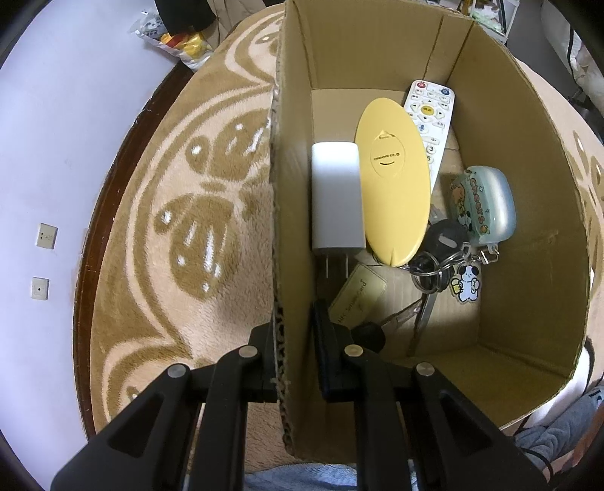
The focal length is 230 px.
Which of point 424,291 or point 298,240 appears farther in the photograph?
point 424,291

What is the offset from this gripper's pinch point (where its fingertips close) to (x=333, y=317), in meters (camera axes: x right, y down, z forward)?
(0.023, 0.011, 0.016)

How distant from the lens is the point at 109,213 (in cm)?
73.5

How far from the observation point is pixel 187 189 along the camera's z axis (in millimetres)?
201

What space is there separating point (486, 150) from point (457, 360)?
6.15 inches

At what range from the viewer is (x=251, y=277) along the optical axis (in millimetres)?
174

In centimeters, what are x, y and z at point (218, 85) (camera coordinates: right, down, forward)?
(-10.1, -20.2, 22.8)

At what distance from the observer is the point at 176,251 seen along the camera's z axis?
0.628ft

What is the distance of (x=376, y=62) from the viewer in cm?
14.4

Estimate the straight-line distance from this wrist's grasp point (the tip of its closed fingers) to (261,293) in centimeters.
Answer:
4.9

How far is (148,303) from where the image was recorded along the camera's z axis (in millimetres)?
188

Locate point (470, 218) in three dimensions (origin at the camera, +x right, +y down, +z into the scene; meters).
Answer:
(0.113, -0.019, 0.122)

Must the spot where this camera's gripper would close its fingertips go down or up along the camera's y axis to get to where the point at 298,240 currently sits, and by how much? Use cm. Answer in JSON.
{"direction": "up", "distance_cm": 3.7}

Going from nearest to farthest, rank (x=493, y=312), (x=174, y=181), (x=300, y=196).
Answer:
(x=300, y=196), (x=493, y=312), (x=174, y=181)

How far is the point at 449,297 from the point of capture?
0.14m

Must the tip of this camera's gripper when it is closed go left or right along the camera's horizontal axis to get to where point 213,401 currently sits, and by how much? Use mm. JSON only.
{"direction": "left", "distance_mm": 24}

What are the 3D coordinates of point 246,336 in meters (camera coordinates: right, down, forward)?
(-0.040, 0.069, 0.166)

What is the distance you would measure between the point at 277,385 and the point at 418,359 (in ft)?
0.42

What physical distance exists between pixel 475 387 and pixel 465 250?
0.09m

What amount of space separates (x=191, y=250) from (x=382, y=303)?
16.1 centimetres

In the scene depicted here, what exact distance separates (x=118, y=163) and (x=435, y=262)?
108.6cm

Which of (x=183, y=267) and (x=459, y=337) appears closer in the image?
(x=459, y=337)

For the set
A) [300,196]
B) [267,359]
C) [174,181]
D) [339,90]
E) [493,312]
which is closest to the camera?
[267,359]

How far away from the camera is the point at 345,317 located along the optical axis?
0.483ft

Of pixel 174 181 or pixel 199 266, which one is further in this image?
pixel 174 181

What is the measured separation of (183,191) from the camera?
0.662 feet

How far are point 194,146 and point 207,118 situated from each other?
0.04 meters
